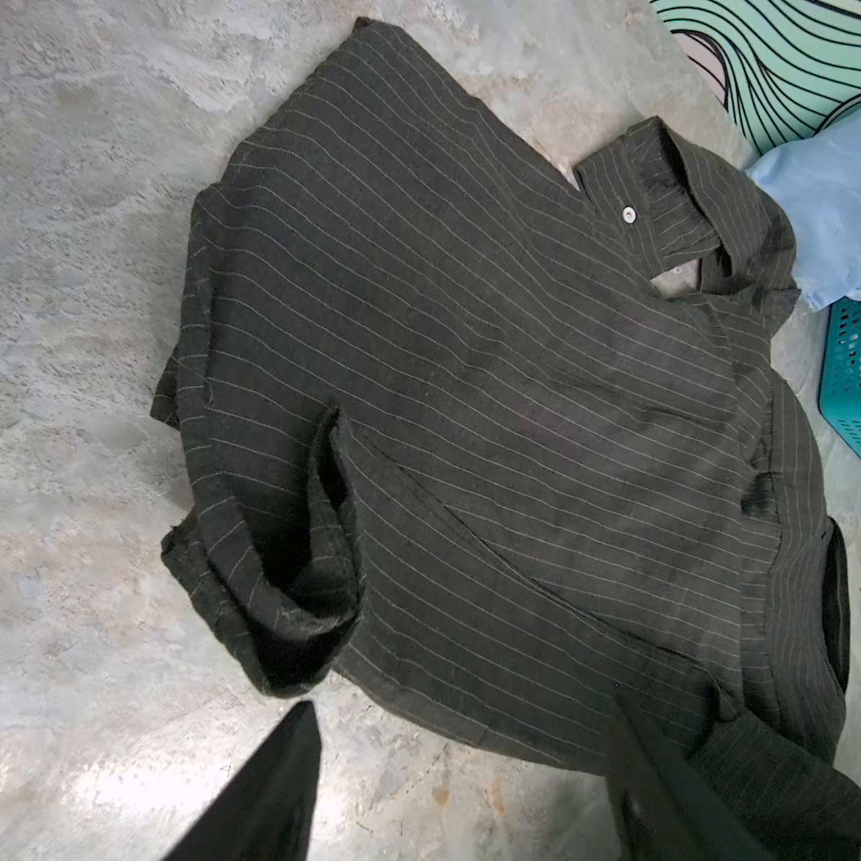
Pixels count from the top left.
range to the cloth located at 503,461 from gripper tips ... 21.6 cm
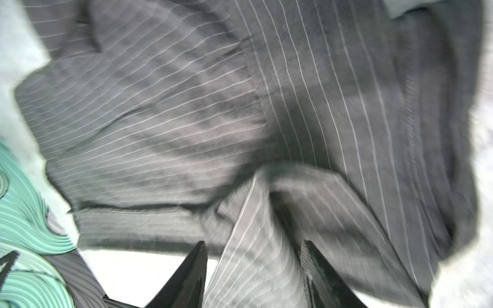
range to the cloth located at 178,94 from gripper tips ... 18.6 cm
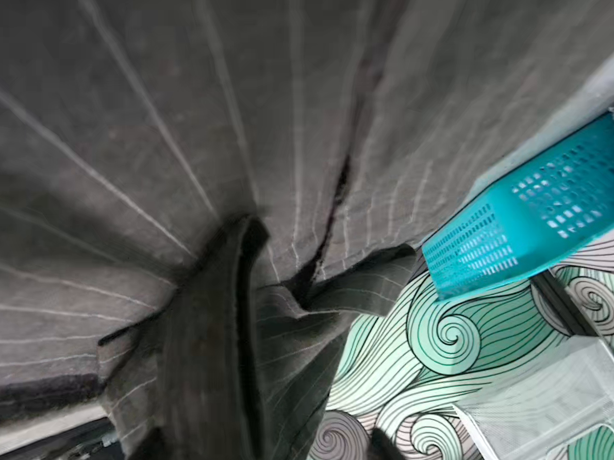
range to the cloth located at 51,96 from gripper tips ... 8.9 cm
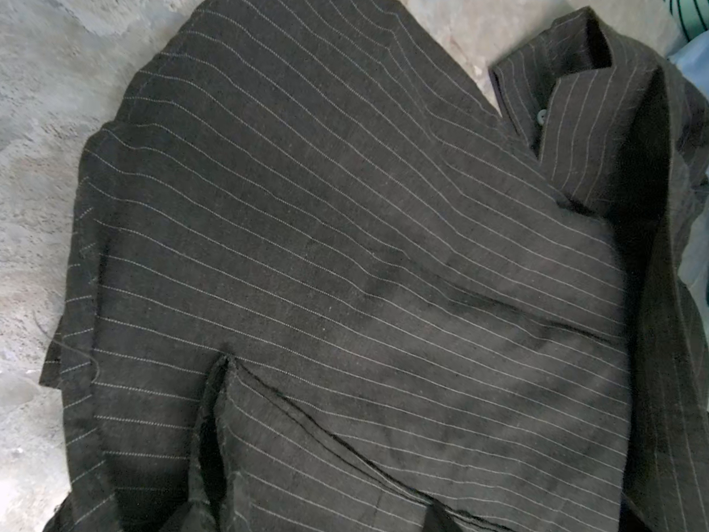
range to the cloth located at 372,280 from gripper tips ... 16.0 cm
